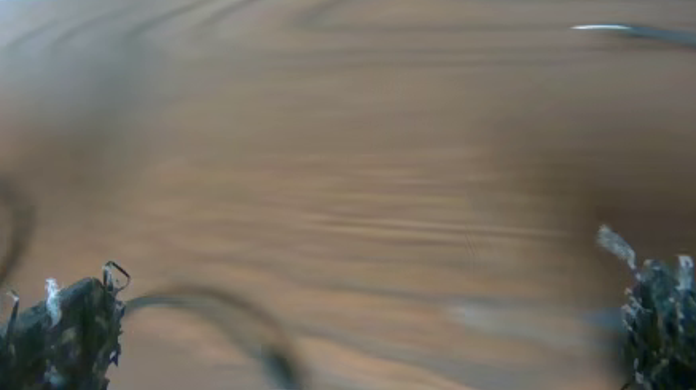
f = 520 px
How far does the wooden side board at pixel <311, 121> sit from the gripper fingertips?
Close to 0.257 metres.
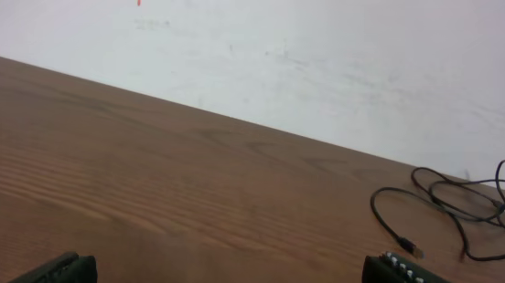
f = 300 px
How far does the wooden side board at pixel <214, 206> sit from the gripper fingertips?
Close to 0.281 metres.
